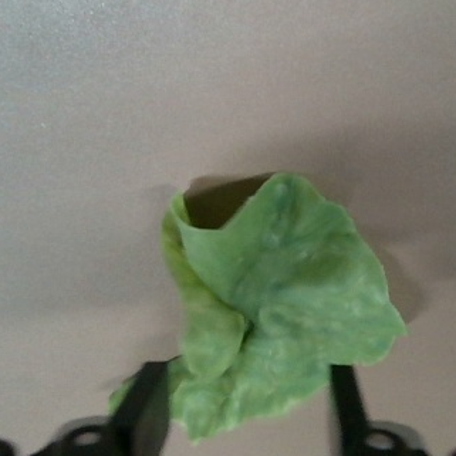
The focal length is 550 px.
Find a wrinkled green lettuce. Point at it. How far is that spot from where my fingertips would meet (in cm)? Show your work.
Where the fingertips would meet: pixel (248, 410), depth ≈ 16.4 cm
Wrinkled green lettuce: pixel (283, 287), depth ≈ 19.0 cm
Ahead = object depth − fingertip depth = 19.0 − 16.4 = 2.6 cm
Right of the fingertips ≈ 1.0 cm
Down from the fingertips ≈ -3.3 cm
Total distance = √(ahead² + right² + down²) = √(2.6² + 1.0² + (-3.3)²) = 4.3 cm
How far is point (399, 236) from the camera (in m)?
0.205
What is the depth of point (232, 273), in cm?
19.0
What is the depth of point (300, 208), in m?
0.189
